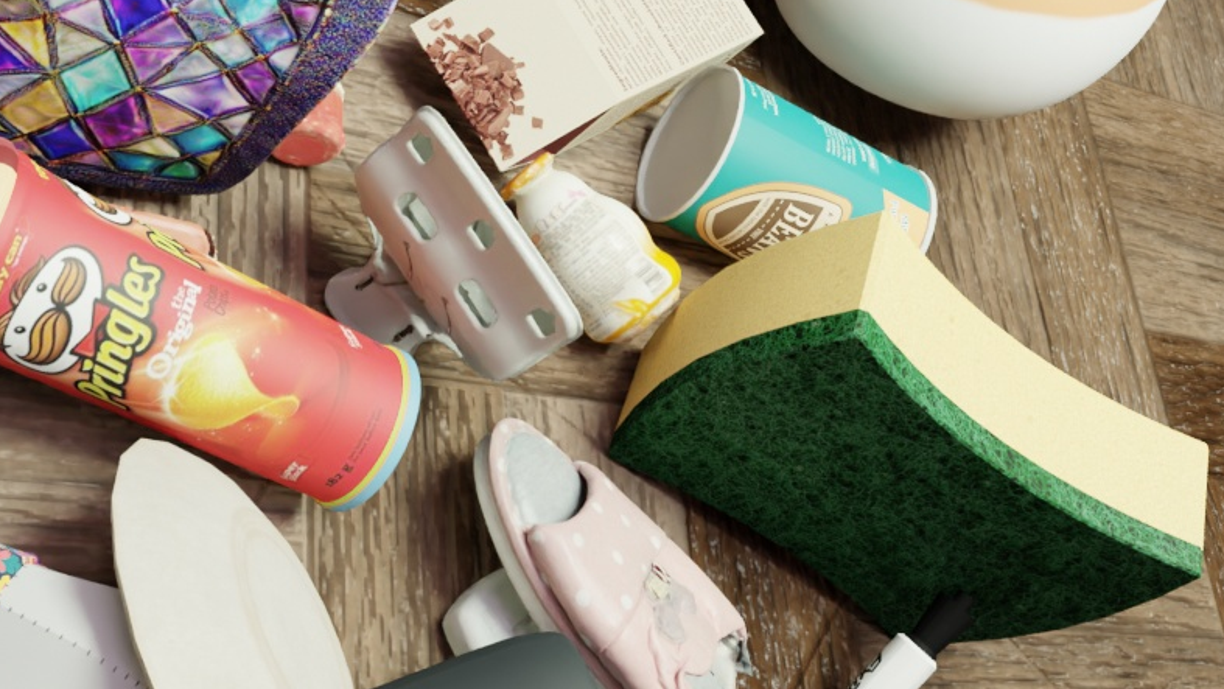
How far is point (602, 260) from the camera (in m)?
0.750
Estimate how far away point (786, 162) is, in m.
0.796
